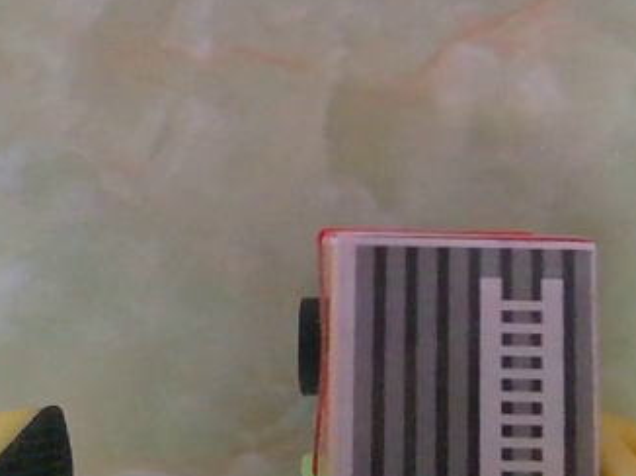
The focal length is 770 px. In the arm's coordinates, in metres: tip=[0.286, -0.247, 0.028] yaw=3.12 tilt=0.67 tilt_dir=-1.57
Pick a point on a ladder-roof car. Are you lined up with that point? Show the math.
Ladder-roof car: at (455, 387)
Spot straight below the gripper: (299, 400)
Offset right in the image: about 0.015 m
Offset up in the image: about 0.004 m
Image right, in the arm's axes = (cos(yaw), sin(yaw)) = (cos(3.12), sin(3.12)) = (-1.000, 0.022)
Image up, in the arm's axes = (-sin(yaw), cos(yaw)) = (-0.022, -1.000)
Move = offset right * image right + offset up * image up = 0.015 * (-1.000, 0.022) + 0.004 * (-0.022, -1.000) = (-0.015, -0.004) m
New position = tip + move = (0.286, -0.247) + (-0.015, -0.004) = (0.271, -0.251) m
Distance to move = sqrt((-0.015)^2 + (-0.004)^2) = 0.016 m
Lined up (within 0.02 m)? 0.016 < 0.02, so yes
